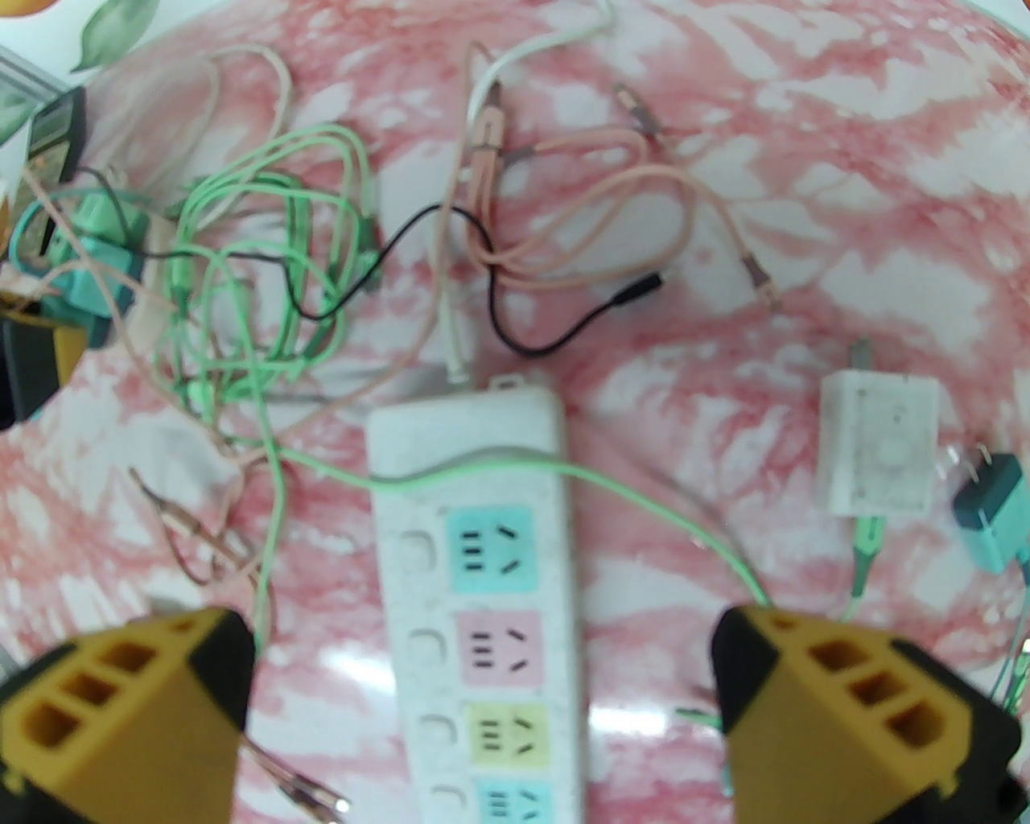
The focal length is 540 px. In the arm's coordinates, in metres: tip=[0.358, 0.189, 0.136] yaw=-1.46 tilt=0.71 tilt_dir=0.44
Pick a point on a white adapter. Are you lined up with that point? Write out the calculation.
White adapter: pixel (878, 418)
Going straight down, the gripper lands at: (565, 574)
Error right in the image ≈ 0.126 m
Error up in the image ≈ 0.050 m
Image right, in the arm's axes = (cos(yaw), sin(yaw)) = (cos(-1.46), sin(-1.46)) = (0.111, -0.994)
Image up, in the arm's axes = (-sin(yaw), cos(yaw)) = (0.994, 0.111)
Move = error right × image right + error up × image up = 0.126 × (0.111, -0.994) + 0.050 × (0.994, 0.111) = (0.064, -0.120) m
New position = tip + move = (0.358, 0.189) + (0.064, -0.120) = (0.422, 0.069) m
Distance to move = √(0.064² + (-0.120)²) = 0.136 m
Lined up (within 0.02 m)? 0.136 ≥ 0.02, so no
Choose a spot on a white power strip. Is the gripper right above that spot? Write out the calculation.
White power strip: pixel (477, 567)
Going straight down, the gripper lands at: (565, 574)
Error right in the image ≈ -0.034 m
Error up in the image ≈ 0.003 m
Image right, in the arm's axes = (cos(yaw), sin(yaw)) = (cos(-1.46), sin(-1.46)) = (0.111, -0.994)
Image up, in the arm's axes = (-sin(yaw), cos(yaw)) = (0.994, 0.111)
Move = error right × image right + error up × image up = -0.034 × (0.111, -0.994) + 0.003 × (0.994, 0.111) = (-0.001, 0.034) m
New position = tip + move = (0.358, 0.189) + (-0.001, 0.034) = (0.357, 0.223) m
Distance to move = √((-0.001)² + 0.034²) = 0.034 m
Lined up (within 0.02 m)? 0.034 ≥ 0.02, so no
